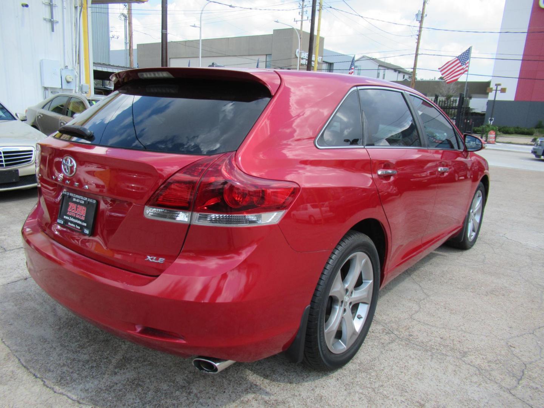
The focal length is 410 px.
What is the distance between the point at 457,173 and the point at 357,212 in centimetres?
193

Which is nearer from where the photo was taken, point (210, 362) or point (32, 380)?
point (210, 362)

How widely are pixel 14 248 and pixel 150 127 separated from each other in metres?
2.80

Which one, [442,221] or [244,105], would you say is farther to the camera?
[442,221]

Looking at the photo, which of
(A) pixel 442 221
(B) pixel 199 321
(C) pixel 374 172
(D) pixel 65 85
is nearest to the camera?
(B) pixel 199 321

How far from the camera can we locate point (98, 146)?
2.07m

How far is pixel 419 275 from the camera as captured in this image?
12.8 ft

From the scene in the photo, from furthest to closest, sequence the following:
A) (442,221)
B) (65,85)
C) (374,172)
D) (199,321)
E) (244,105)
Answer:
(65,85)
(442,221)
(374,172)
(244,105)
(199,321)

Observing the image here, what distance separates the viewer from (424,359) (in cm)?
254

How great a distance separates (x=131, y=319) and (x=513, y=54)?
1996 inches

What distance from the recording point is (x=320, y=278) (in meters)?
2.05

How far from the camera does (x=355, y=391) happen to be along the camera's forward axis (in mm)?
2219

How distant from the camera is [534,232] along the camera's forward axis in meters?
5.59

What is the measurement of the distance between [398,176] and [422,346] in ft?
3.71

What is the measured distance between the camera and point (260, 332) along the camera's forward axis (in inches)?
71.6

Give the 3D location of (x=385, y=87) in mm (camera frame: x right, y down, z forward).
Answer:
(808, -824, 2902)

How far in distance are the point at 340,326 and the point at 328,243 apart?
62 centimetres

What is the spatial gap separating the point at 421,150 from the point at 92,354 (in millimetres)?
2621

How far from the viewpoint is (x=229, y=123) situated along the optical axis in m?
1.94

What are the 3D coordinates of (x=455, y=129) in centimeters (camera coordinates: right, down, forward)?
(177, -72, 394)

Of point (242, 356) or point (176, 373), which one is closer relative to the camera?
point (242, 356)

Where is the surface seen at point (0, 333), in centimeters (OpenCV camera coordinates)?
(-172, 82, 259)

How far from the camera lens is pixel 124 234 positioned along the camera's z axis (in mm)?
1875
